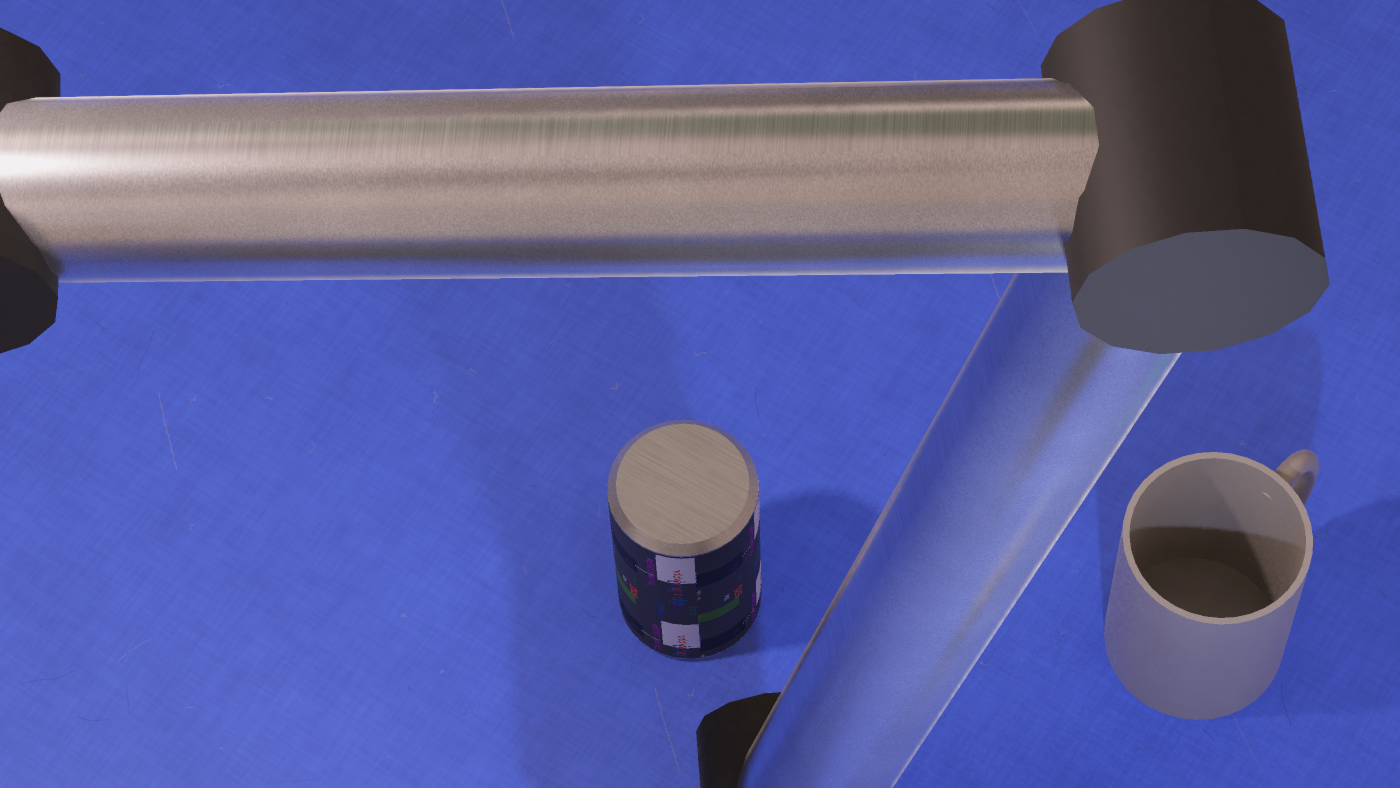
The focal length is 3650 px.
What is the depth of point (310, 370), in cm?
175.2
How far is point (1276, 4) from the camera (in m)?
1.83
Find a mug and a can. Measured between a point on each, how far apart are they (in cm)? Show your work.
Mug: pixel (1209, 566), depth ≈ 168.8 cm
Can: pixel (686, 538), depth ≈ 157.2 cm
Difference in the image plane ≈ 24.2 cm
Depth difference = 168.8 - 157.2 = 11.6 cm
Straight-line distance = √(difference in the image plane² + depth difference²) = √(24.2² + 11.6²) = 26.8 cm
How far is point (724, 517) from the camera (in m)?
1.58
